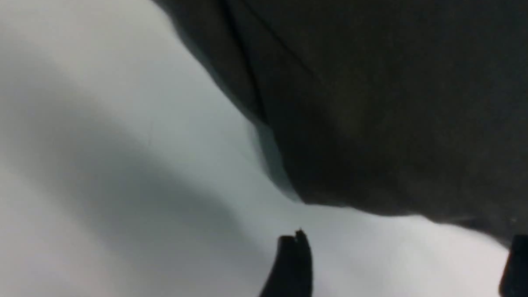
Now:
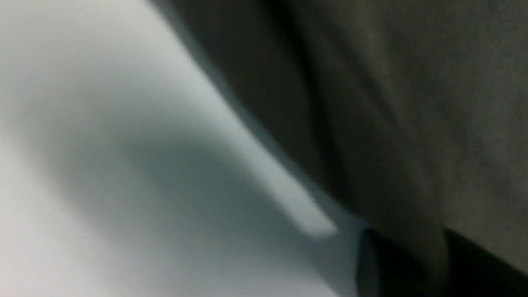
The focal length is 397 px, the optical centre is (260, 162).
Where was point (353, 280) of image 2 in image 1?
on the gripper
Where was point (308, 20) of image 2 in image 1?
out of view
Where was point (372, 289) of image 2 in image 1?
on the gripper
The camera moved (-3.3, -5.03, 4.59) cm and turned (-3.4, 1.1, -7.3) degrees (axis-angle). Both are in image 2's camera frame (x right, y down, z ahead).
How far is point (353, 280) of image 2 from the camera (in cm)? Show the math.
Match in image 1: it moves with the camera, so can't triangulate
Estimated depth ≈ 8.9 cm
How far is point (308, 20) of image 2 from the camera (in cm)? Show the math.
Match in image 1: out of view, so can't triangulate
Estimated depth ≈ 10.5 cm
